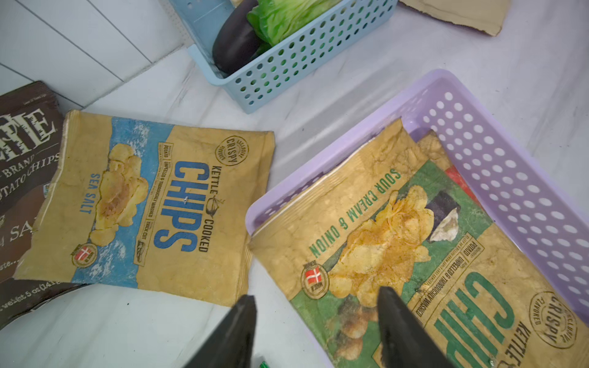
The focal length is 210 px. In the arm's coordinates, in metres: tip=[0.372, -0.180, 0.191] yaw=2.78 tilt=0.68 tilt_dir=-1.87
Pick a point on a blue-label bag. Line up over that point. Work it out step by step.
Blue-label bag: at (153, 204)
Going straight down, the gripper lands at: (309, 268)
Offset right in the picture ≈ -0.204 m
Offset up in the picture ≈ 0.065 m
Picture right, in the arm's axes = (cos(yaw), sin(yaw)) = (cos(2.78), sin(2.78)) = (-0.935, 0.354)
Picture up, in the arm's axes = (-sin(yaw), cos(yaw)) = (-0.354, -0.935)
Move = offset right * picture right + offset up * picture up = -0.204 * (-0.935, 0.354) + 0.065 * (-0.354, -0.935) = (0.168, -0.133) m
Goal = tip + move = (0.372, -0.180) + (0.168, -0.133) = (0.540, -0.313) m
Length of the move = sqrt(0.168^2 + (-0.133)^2) = 0.214 m
Lined up to begin with (within 0.02 m)? 0.214 >= 0.02, so no
